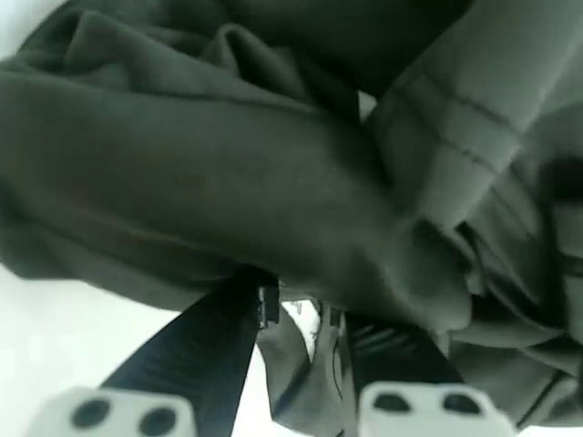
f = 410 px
(1) What depth does the camera see the surface at (322, 373) at?
Solution: Roughly 145 mm
(2) Find the depth of the surface at (21, 340).
Solution: Roughly 143 mm
(3) What's the depth to the surface at (449, 375)?
Solution: Roughly 85 mm
(4) Report the depth value at the surface at (143, 299).
Solution: Roughly 132 mm
(5) What's the camera's distance to the surface at (54, 374)?
Solution: Roughly 148 mm
(6) How far off is the surface at (160, 269) from the surface at (322, 373)?
Solution: Roughly 67 mm
(7) Could you figure out which of the surface at (202, 83) and the surface at (160, 269) is farther away?
Solution: The surface at (160, 269)
